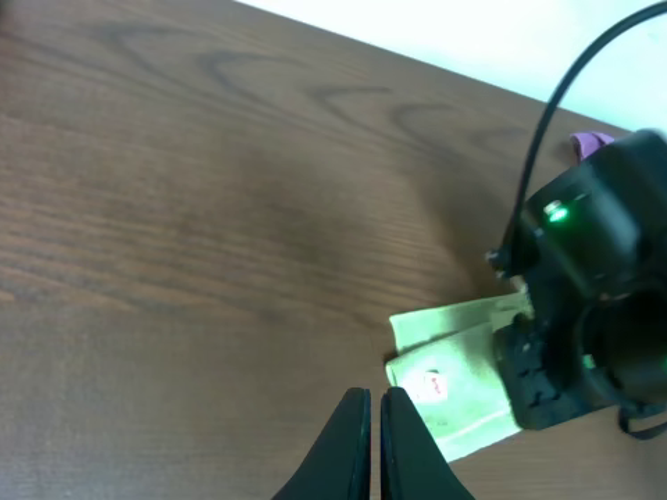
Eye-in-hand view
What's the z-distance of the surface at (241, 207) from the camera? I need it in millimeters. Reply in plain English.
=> The surface at (241, 207) lies at roughly 396 mm from the camera.
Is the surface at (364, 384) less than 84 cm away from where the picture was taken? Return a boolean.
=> True
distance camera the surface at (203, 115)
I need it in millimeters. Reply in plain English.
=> Looking through the camera, the surface at (203, 115) is about 422 mm away.
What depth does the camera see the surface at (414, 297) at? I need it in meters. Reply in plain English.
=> The surface at (414, 297) is at a depth of 0.418 m.
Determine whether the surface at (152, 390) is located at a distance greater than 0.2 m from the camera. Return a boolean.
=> True
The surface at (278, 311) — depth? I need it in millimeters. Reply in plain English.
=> From the lens, the surface at (278, 311) is about 370 mm away.
